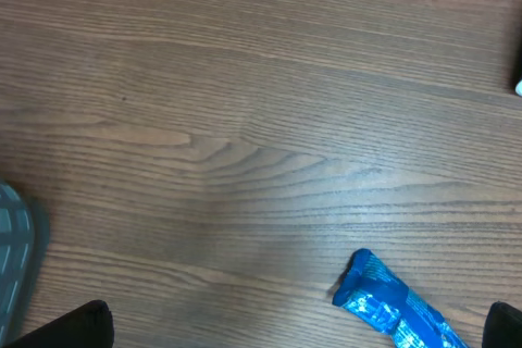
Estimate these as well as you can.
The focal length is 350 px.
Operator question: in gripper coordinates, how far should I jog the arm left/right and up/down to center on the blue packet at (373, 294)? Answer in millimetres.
69 mm right and 139 mm down
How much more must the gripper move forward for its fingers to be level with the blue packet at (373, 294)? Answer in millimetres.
169 mm
